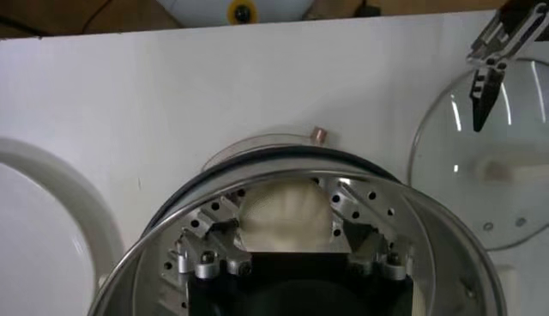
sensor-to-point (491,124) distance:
40.0 centimetres.
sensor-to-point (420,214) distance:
26.6 centimetres.
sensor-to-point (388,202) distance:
26.7 centimetres.
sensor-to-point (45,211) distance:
34.9 centimetres.
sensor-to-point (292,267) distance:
14.9 centimetres.
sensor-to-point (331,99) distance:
37.3 centimetres.
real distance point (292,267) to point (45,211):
35.9 centimetres.
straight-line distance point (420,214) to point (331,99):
18.2 centimetres.
